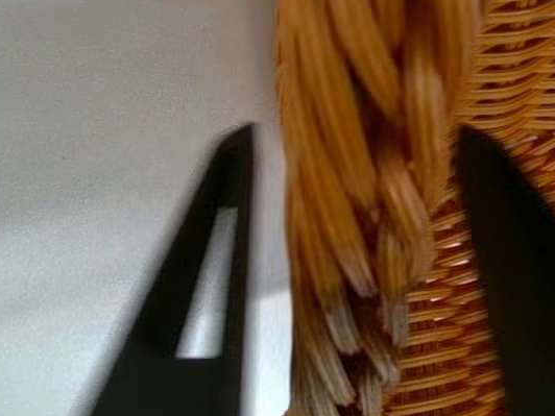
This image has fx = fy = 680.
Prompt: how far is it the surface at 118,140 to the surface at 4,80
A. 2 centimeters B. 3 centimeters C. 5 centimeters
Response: B.

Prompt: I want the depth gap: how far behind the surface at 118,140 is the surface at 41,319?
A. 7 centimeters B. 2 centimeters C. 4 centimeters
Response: C.

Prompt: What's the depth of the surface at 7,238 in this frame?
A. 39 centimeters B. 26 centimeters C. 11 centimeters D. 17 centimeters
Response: D.

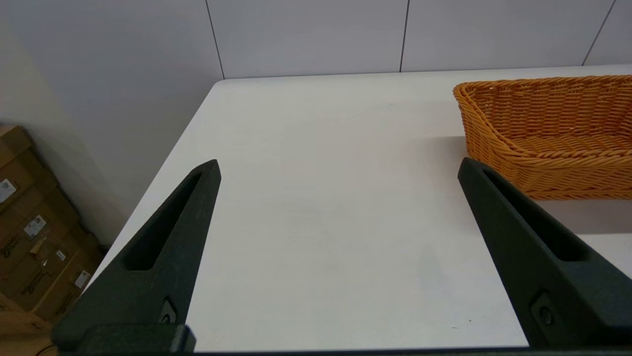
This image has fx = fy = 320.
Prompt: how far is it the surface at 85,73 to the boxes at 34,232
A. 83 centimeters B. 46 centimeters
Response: B.

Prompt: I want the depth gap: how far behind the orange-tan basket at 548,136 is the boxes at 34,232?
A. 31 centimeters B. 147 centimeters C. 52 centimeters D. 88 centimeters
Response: A.

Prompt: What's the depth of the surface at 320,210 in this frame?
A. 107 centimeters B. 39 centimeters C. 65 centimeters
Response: B.

